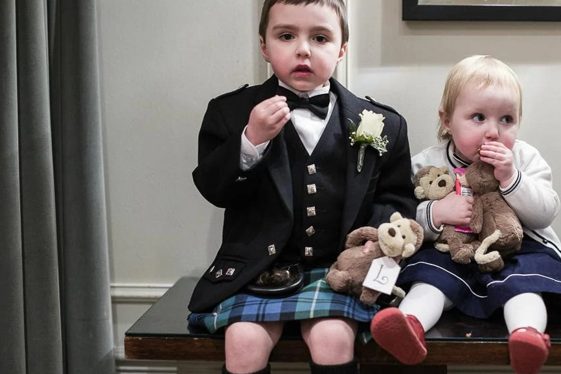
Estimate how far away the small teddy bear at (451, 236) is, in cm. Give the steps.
Endpoints: (435, 166), (457, 262)
Actual span ≈ 23.1 cm
Span in the image = √((457 - 435)² + (262 - 166)²) = 98 px
Focal length ≈ 680 px
Depth = focal length · actual span / span in the image = 680 · 23.1 / 98 = 160.3 cm
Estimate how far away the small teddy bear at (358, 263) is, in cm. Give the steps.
Endpoints: (401, 214), (360, 301)
Actual span ≈ 20.2 cm
Span in the image = √((401 - 360)² + (301 - 214)²) = 96 px
Depth = focal length · actual span / span in the image = 680 · 20.2 / 96 = 143.1 cm
